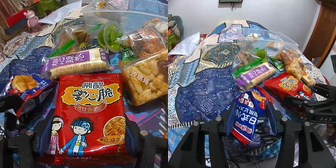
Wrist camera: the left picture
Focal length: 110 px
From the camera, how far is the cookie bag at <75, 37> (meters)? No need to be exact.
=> 0.17 m
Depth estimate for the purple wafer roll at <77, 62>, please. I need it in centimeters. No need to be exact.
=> 16 cm
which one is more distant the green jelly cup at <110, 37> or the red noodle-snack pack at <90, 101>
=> the green jelly cup
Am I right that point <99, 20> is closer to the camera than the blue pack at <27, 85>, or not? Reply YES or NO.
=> NO
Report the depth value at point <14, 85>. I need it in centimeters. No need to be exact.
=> 13 cm
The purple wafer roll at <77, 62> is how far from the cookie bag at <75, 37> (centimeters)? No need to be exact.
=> 5 cm
